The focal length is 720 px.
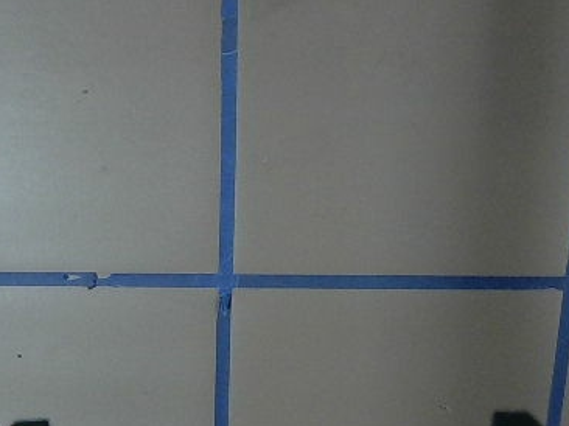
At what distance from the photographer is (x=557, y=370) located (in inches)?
21.31

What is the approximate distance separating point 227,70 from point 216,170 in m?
0.066

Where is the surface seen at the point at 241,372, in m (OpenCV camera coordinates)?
(-0.031, 0.113, 0.520)

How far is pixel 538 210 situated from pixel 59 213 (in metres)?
0.323

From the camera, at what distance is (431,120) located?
0.483 metres

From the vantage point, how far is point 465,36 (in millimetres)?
470

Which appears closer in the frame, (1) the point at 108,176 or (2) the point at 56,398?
(1) the point at 108,176

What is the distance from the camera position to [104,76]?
1.492ft

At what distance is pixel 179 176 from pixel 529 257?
0.245 m

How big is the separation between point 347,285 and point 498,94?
0.161 meters

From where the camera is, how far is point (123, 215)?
481 mm

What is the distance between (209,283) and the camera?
500 millimetres

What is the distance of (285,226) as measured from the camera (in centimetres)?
49.4

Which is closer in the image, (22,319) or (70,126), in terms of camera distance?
(70,126)

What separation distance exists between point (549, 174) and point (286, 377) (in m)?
0.226

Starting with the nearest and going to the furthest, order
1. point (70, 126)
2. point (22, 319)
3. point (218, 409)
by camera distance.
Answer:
point (70, 126) < point (22, 319) < point (218, 409)

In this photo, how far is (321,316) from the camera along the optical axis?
1.687 ft

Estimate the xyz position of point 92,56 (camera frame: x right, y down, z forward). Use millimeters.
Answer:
(-123, -100, 451)

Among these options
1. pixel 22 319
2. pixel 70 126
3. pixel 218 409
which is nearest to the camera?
pixel 70 126

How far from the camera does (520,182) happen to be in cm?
50.0

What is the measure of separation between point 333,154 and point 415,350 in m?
0.154

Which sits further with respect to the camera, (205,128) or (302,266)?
(302,266)

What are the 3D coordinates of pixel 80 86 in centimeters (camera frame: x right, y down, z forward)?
(-13.2, -8.2, 45.5)
